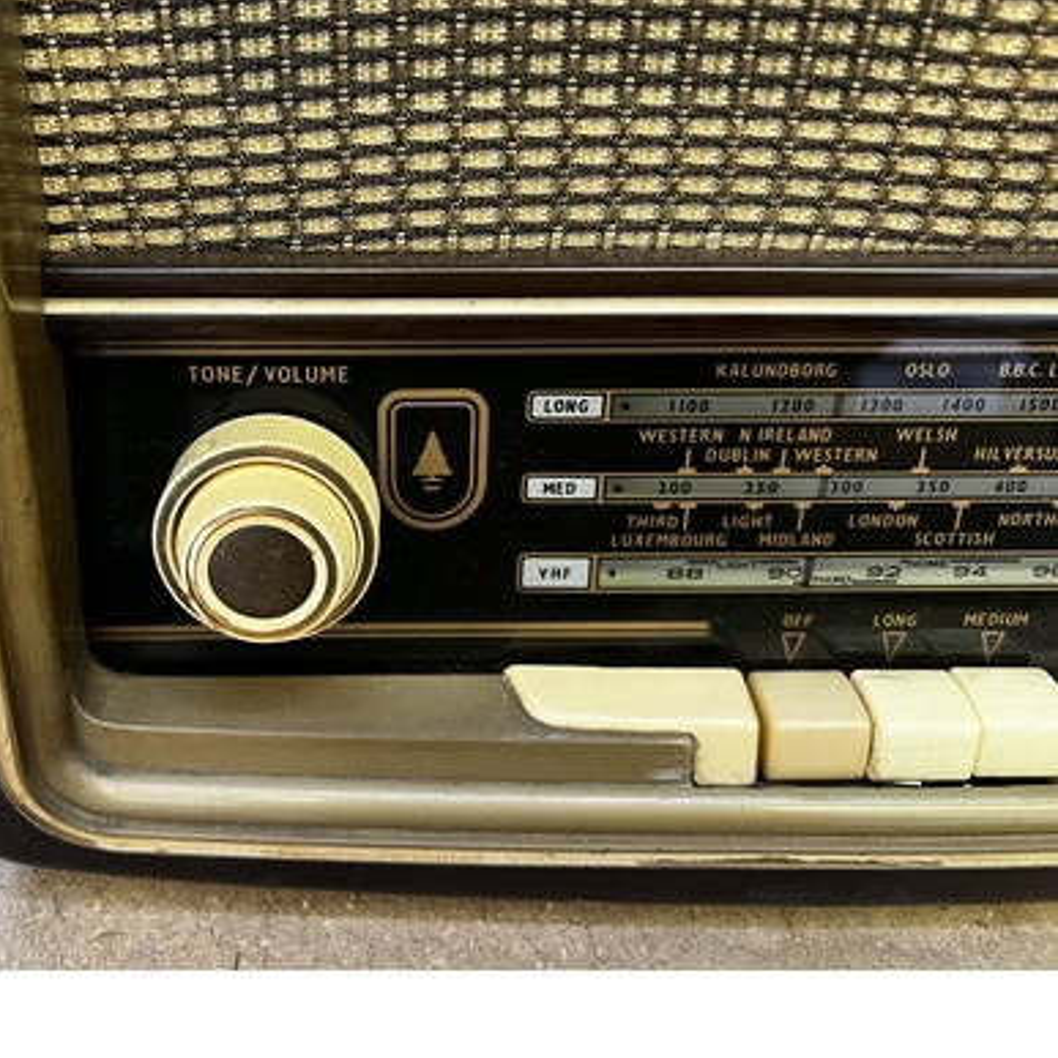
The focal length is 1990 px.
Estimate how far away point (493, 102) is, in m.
0.375
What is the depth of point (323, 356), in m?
0.405
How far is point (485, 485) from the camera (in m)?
0.418
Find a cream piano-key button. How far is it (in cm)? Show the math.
Pixel: (654, 709)
Edge pixels: (507, 673), (758, 736)
Size in the image = sqrt((758 - 507)^2 + (736 - 673)^2) = 259 px
Real size ≈ 5.5 cm
Distance from the camera = focal length * real size / size in the image = 1990 * 5.5 / 259 = 42.3 cm
